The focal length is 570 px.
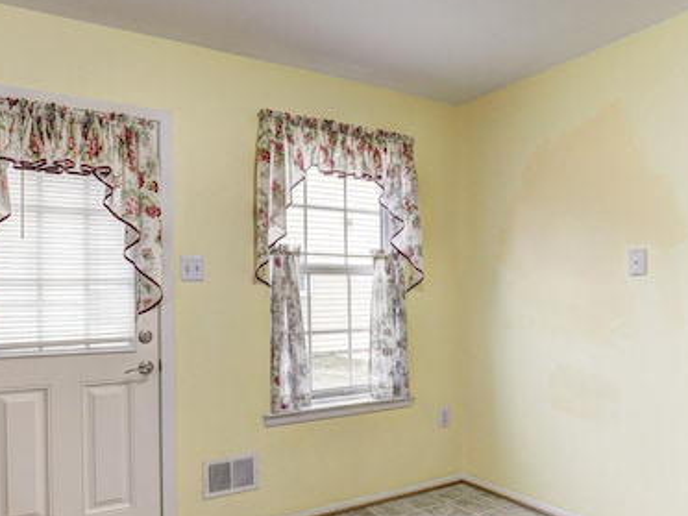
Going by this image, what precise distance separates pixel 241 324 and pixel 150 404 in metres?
0.59

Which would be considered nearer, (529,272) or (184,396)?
(184,396)

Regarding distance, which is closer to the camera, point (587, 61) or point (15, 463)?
point (15, 463)

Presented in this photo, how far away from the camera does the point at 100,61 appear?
8.73 ft

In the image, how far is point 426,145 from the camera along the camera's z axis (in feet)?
12.1

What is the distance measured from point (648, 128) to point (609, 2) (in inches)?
24.1

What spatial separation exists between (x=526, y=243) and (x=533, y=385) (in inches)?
32.5

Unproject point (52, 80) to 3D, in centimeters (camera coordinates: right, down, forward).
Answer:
(-129, -78, 255)

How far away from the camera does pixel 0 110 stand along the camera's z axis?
93.8 inches

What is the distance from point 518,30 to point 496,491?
258cm

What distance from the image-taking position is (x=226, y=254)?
2.92m

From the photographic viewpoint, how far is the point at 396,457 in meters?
3.42

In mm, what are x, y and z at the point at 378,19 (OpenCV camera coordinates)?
(151, -1068, 2664)

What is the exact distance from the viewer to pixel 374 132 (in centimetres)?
338

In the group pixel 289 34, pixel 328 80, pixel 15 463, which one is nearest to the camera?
pixel 15 463

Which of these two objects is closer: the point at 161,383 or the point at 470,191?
the point at 161,383

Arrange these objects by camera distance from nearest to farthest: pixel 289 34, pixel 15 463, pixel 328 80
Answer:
pixel 15 463 → pixel 289 34 → pixel 328 80

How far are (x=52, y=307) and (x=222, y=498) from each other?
125cm

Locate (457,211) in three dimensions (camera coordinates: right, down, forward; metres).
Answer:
(0.74, -0.29, 3.81)

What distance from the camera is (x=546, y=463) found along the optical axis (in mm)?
3194

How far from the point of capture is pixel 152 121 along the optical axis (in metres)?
2.75

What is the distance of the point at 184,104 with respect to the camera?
2852 millimetres

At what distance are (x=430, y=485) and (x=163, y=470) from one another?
1706 millimetres
